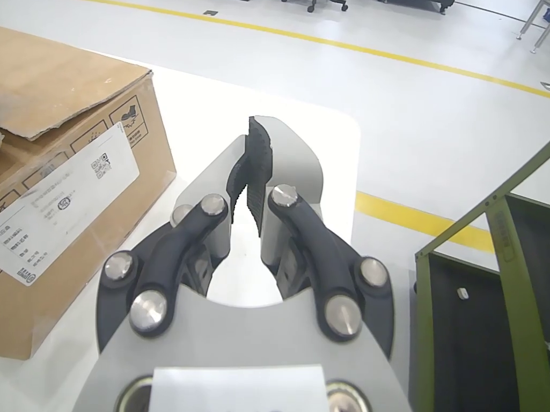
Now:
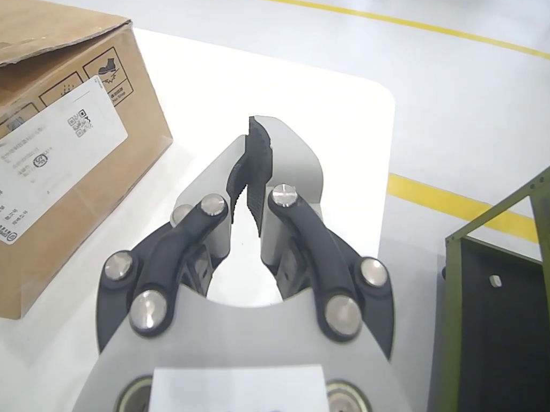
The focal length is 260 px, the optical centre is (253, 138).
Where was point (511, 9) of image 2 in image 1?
[467, 39]
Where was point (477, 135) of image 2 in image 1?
[440, 155]
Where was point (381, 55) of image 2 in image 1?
[351, 81]
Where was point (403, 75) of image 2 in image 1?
[372, 100]
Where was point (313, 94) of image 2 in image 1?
[287, 123]
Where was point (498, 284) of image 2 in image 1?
[465, 296]
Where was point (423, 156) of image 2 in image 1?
[392, 175]
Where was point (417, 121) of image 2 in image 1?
[386, 143]
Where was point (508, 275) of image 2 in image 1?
[474, 287]
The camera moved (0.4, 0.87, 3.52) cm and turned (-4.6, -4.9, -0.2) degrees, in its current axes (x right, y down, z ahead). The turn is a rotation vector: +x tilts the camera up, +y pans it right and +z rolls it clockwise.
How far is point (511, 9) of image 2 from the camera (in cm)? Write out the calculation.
In image 1: (467, 39)
Lens distortion: too large to triangulate
Estimated depth ≈ 194.6 cm
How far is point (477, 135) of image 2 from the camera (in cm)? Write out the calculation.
In image 1: (440, 155)
Lens distortion: too large to triangulate
Estimated depth ≈ 113.0 cm
